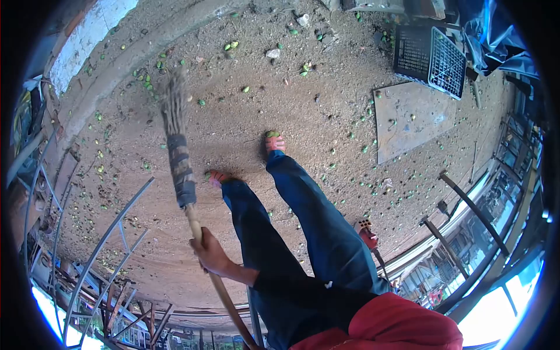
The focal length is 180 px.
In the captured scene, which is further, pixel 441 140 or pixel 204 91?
pixel 441 140

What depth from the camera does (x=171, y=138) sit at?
17.47 inches

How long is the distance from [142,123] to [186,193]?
0.641 meters

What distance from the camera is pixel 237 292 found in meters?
2.015

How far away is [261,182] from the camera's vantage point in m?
1.043

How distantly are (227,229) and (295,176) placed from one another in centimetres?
78.3

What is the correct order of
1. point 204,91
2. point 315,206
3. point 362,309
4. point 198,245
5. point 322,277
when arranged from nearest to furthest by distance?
1. point 362,309
2. point 198,245
3. point 322,277
4. point 315,206
5. point 204,91

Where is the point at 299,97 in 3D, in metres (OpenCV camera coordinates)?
(0.085, -0.383, 0.809)

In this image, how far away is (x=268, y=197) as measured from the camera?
112.5cm

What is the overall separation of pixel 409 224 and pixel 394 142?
1.509 m

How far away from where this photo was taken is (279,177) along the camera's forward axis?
2.541 ft

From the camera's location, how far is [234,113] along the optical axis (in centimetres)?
79.8

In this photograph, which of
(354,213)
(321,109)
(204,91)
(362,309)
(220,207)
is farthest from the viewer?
(354,213)

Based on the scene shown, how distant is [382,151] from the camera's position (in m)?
1.067

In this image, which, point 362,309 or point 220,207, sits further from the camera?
point 220,207

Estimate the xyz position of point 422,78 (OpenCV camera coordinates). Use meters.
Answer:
(0.706, -0.495, 0.589)

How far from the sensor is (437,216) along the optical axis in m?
2.196

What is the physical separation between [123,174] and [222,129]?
74.1 centimetres

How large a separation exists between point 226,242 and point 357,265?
1136mm

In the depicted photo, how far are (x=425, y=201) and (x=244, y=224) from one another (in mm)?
2140

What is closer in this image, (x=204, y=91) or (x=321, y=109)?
(x=204, y=91)

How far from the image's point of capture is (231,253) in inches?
56.18

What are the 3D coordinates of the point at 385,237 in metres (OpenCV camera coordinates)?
(1.286, 0.761, 1.861)
